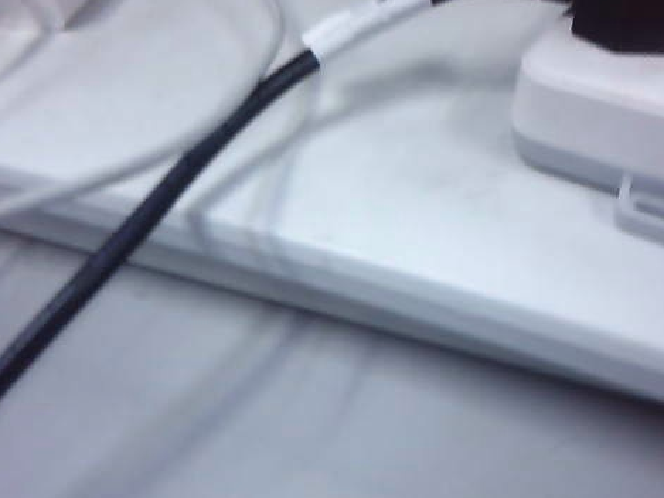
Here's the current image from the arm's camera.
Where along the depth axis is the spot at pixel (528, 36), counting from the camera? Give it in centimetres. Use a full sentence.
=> From the viewpoint of this photo, the spot at pixel (528, 36) is 21.7 cm away.
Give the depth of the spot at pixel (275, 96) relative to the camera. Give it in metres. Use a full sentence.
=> From the viewpoint of this photo, the spot at pixel (275, 96) is 0.172 m away.
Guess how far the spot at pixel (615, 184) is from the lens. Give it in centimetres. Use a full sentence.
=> The camera is separated from the spot at pixel (615, 184) by 15.6 cm.
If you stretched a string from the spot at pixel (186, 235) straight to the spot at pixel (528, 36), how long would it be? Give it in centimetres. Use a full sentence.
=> A straight line from the spot at pixel (186, 235) to the spot at pixel (528, 36) would be 13.2 cm long.
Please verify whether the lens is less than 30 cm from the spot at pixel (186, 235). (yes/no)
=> Yes.
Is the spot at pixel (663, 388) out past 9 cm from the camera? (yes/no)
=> Yes.
